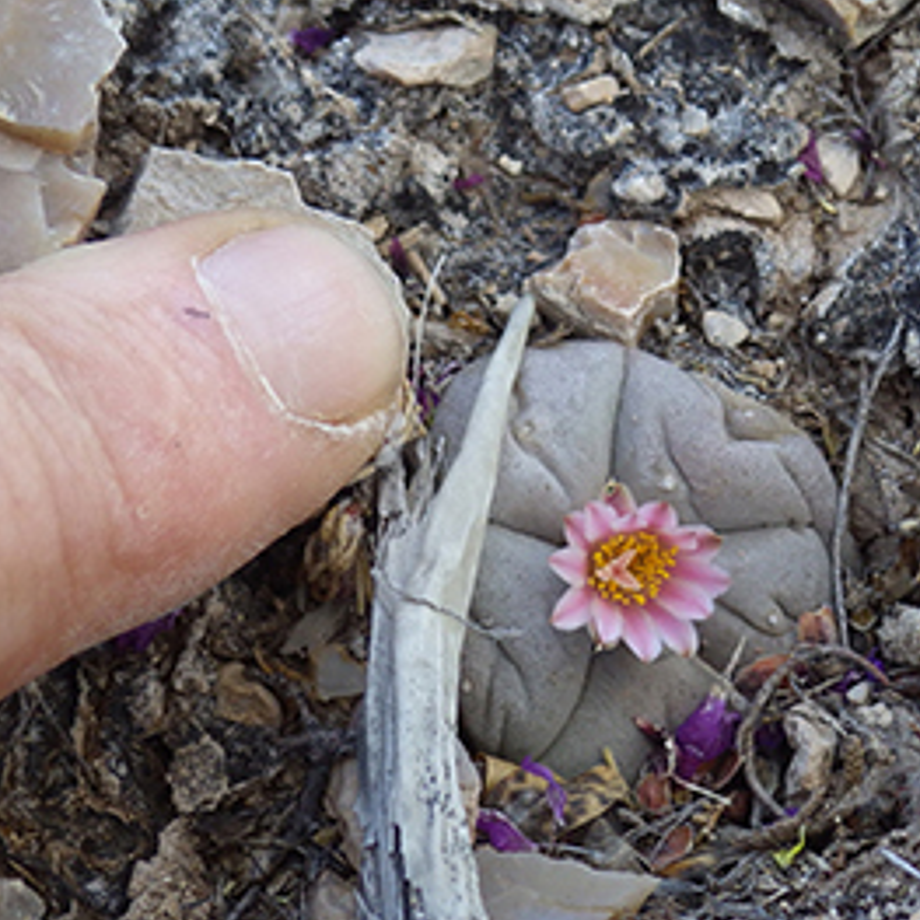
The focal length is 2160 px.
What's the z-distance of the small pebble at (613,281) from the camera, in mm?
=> Approximately 134 millimetres.
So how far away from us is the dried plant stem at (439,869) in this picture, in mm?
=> Approximately 119 millimetres.
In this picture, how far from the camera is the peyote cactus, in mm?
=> Approximately 134 millimetres.
